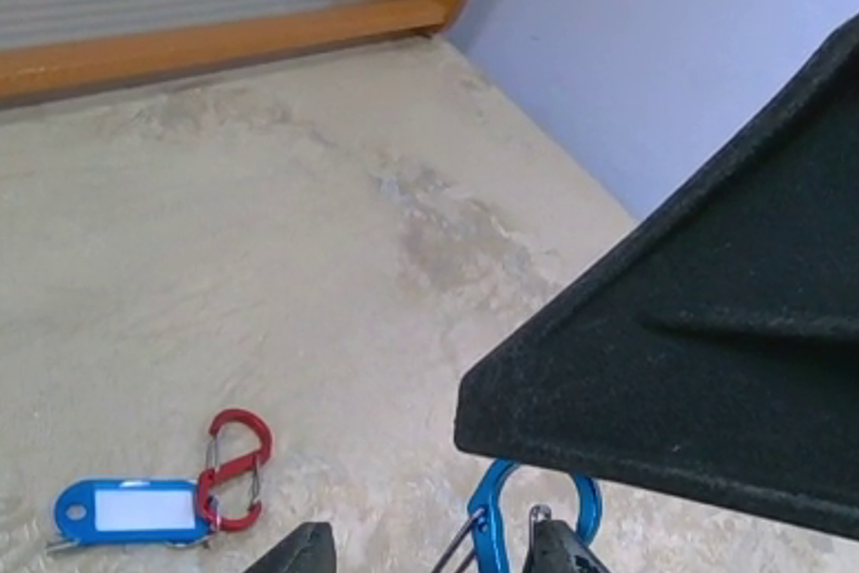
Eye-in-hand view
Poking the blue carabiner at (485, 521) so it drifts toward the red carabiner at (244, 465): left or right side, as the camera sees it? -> right
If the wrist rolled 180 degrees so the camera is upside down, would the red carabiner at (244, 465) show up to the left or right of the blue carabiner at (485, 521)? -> right
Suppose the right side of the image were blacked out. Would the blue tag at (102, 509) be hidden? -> no
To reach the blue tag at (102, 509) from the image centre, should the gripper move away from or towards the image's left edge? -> towards
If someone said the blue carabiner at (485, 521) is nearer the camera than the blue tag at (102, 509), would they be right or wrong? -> right
